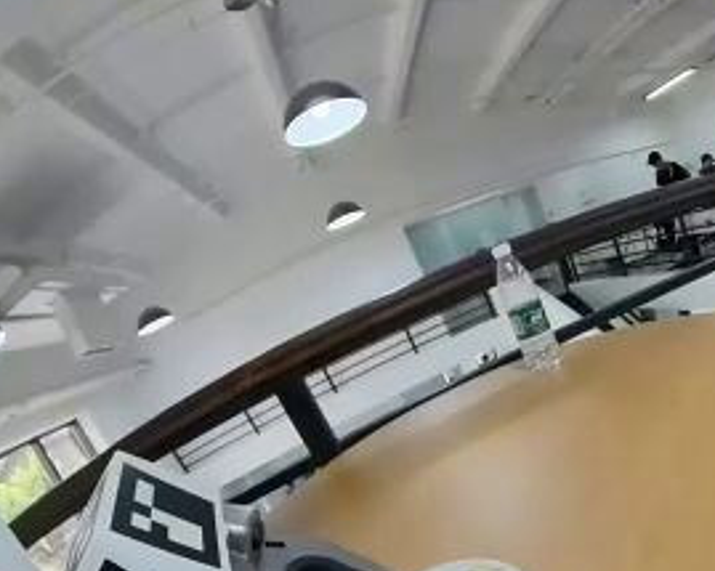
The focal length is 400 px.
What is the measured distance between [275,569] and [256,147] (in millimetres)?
5721

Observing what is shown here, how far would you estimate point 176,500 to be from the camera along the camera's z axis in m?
0.186

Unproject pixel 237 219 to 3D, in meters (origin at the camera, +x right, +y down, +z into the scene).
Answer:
(-1.722, -0.981, 6.303)

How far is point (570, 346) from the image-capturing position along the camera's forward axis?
71.3 centimetres

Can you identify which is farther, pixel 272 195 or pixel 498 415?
pixel 272 195

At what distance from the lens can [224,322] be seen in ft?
20.718

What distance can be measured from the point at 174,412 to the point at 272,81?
4118 mm

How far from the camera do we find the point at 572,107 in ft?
20.624

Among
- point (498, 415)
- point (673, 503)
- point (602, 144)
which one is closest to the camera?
point (673, 503)

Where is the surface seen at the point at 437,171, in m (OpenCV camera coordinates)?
(1.132, -1.767, 6.328)

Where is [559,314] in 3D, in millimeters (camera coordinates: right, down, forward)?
(2098, 217, 3949)

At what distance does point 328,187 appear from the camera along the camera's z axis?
20.746ft

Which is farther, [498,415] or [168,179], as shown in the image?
[168,179]

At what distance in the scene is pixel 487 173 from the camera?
630.9 centimetres

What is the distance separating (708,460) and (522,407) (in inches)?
12.57

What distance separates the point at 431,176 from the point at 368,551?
635.7 centimetres

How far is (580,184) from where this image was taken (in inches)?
245.12

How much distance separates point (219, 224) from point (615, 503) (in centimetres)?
654.2

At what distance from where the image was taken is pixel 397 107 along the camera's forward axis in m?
5.886

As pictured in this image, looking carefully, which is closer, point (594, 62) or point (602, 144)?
point (594, 62)

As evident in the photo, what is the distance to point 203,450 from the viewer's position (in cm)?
617.7

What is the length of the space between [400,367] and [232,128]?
12.290ft

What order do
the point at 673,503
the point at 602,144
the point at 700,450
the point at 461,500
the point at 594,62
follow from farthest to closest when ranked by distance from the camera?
the point at 602,144 → the point at 594,62 → the point at 461,500 → the point at 700,450 → the point at 673,503
